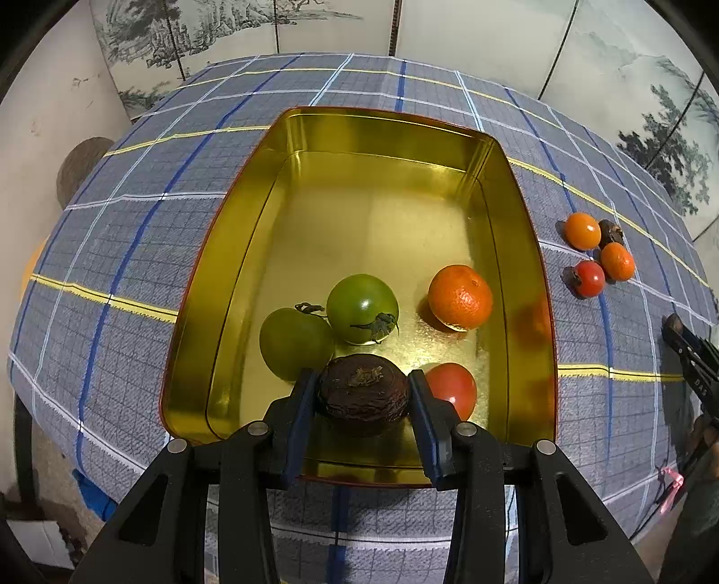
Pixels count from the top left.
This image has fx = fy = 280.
Next: depth of the point at (517, 167) minus depth of the point at (530, 291).
About 10.3 centimetres.
Quick check: how far is the point at (530, 291) from the point at (123, 320)?
About 27.3 centimetres, straight-line.
Compute the depth of the point at (428, 497) in camera coordinates.
It's 12.0 centimetres away.
Is the point at (412, 347) or the point at (147, 151) the nearer one?
The point at (412, 347), I think.
